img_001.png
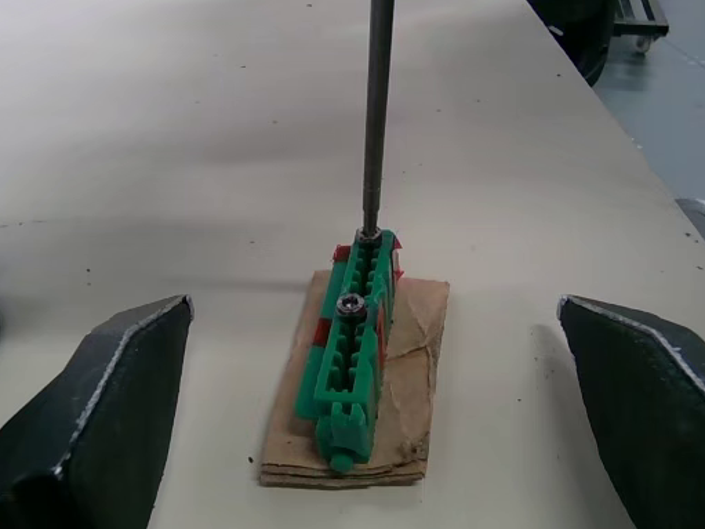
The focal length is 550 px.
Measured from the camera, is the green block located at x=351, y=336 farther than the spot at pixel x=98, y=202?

No

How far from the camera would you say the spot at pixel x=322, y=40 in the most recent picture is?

20.6 centimetres

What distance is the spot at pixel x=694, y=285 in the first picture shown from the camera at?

11.1 centimetres

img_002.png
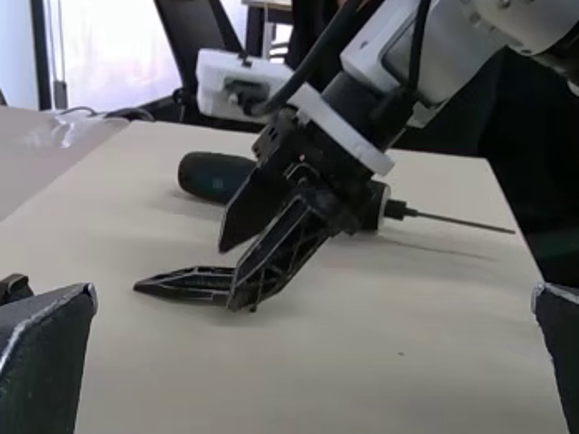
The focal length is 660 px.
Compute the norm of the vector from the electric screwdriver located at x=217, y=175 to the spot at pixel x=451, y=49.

24.2 centimetres

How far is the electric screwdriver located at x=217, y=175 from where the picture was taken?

52.5 centimetres

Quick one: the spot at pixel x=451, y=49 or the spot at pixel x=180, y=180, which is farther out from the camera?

The spot at pixel x=180, y=180

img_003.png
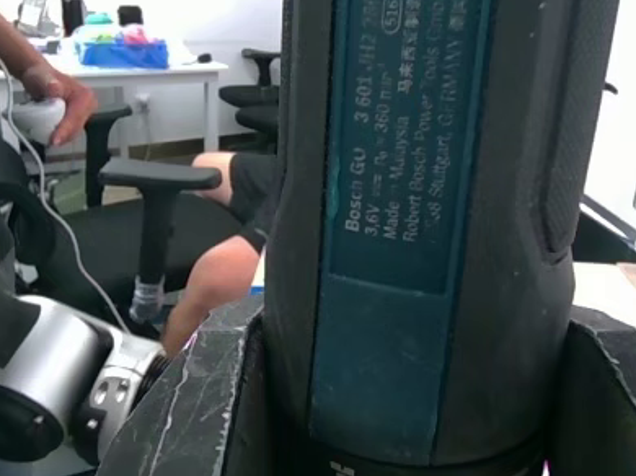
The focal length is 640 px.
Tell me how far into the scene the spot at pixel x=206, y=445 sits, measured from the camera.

6.2 centimetres

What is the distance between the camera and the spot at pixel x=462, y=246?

6.3 centimetres

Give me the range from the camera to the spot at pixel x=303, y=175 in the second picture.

34.6 centimetres

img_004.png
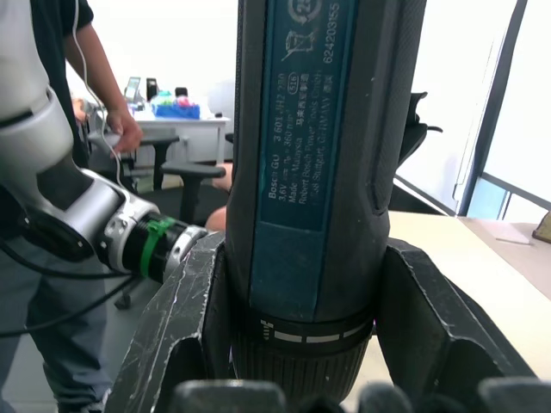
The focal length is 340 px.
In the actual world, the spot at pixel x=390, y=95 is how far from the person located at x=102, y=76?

91.4 centimetres

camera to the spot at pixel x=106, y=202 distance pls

27.8 centimetres

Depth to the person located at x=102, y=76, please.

80.8 centimetres

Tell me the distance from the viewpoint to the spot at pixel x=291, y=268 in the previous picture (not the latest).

7.1 centimetres

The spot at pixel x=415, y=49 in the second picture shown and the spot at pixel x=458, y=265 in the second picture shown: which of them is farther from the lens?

The spot at pixel x=458, y=265 in the second picture shown

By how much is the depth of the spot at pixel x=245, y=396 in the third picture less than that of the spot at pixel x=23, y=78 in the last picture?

14.4 centimetres

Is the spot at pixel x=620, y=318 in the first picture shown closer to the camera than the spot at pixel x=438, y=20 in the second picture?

Yes

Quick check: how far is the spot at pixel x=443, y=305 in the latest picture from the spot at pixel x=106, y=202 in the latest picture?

27.7 centimetres

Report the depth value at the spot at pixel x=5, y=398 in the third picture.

30.3 centimetres

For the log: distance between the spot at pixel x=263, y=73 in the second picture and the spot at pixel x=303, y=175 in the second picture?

7.9 centimetres

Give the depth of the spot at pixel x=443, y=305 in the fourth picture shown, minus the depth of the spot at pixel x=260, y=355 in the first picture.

-3.9 centimetres

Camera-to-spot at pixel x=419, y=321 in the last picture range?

6.4 centimetres

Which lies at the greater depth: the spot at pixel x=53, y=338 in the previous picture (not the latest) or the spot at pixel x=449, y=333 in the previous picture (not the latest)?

The spot at pixel x=53, y=338 in the previous picture (not the latest)

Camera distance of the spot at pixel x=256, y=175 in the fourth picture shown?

6.6 centimetres

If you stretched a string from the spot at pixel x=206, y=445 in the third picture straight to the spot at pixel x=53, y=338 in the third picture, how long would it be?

28.4 centimetres

